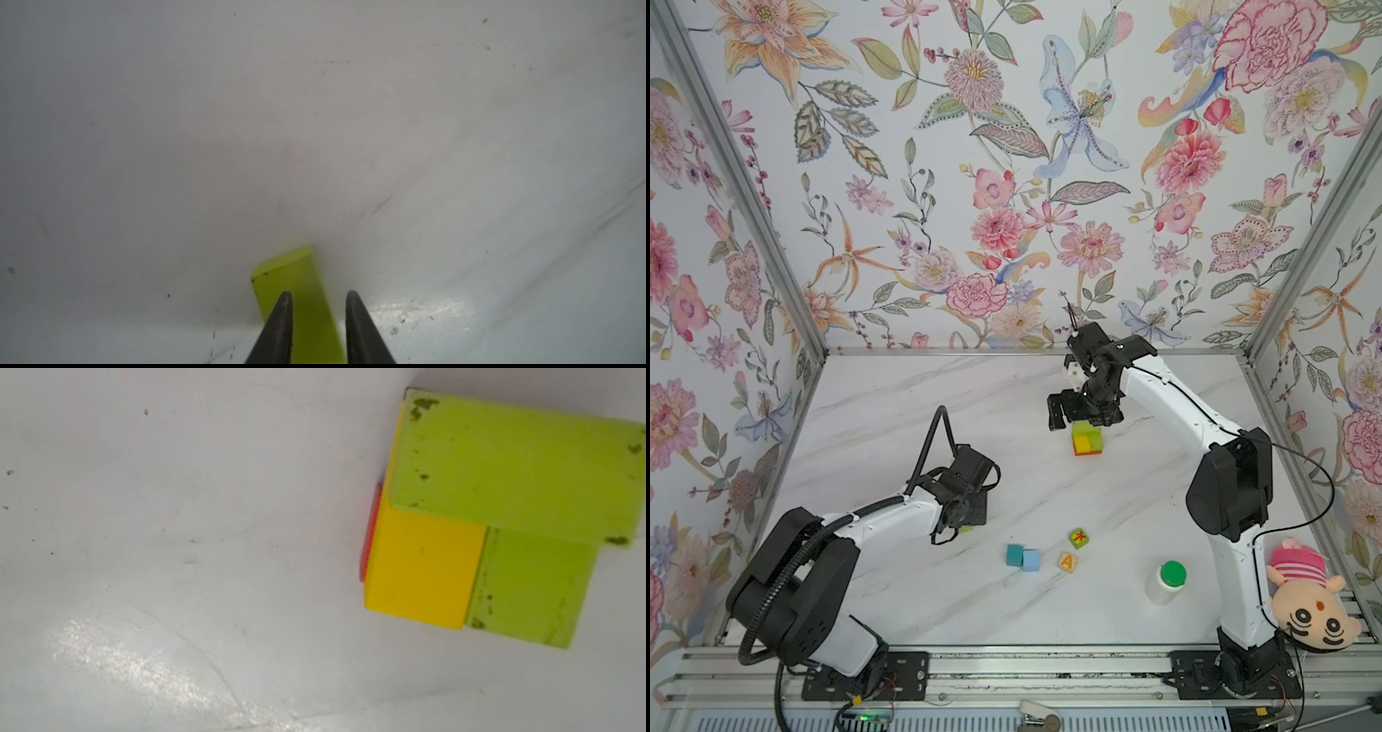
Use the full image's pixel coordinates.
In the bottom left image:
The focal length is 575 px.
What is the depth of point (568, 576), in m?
0.164
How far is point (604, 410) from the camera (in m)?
0.180
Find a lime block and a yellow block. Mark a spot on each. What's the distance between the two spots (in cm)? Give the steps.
Lime block: at (533, 586), depth ≈ 16.7 cm
Yellow block: at (423, 573), depth ≈ 17.3 cm
Gap across the image ≈ 3.1 cm
Depth gap = 17.3 - 16.7 = 0.6 cm
Total distance = √(gap across the image² + depth gap²) = √(3.1² + 0.6²) = 3.2 cm
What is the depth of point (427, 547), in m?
0.171
